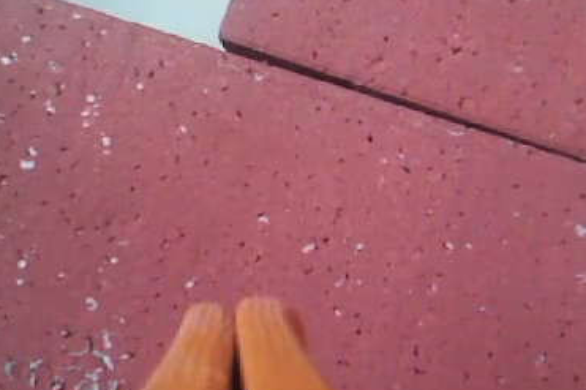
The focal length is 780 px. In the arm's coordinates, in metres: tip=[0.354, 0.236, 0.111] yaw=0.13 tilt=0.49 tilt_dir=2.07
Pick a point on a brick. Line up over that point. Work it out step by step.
Brick: at (11, 174)
Where the gripper would land: (293, 312)
Offset right in the image ≈ -0.077 m
Offset up in the image ≈ 0.034 m
Image right, in the arm's axes = (cos(yaw), sin(yaw)) = (cos(0.13), sin(0.13)) = (0.992, 0.130)
Image up, in the arm's axes = (-sin(yaw), cos(yaw)) = (-0.130, 0.992)
Move = offset right · image right + offset up · image up = -0.077 · (0.992, 0.130) + 0.034 · (-0.130, 0.992) = (-0.081, 0.024) m
New position = tip + move = (0.354, 0.236) + (-0.081, 0.024) = (0.273, 0.260) m
Length of the move = √((-0.081)² + 0.024²) = 0.084 m
Already lined up (within 0.02 m)? 0.084 ≥ 0.02, so no
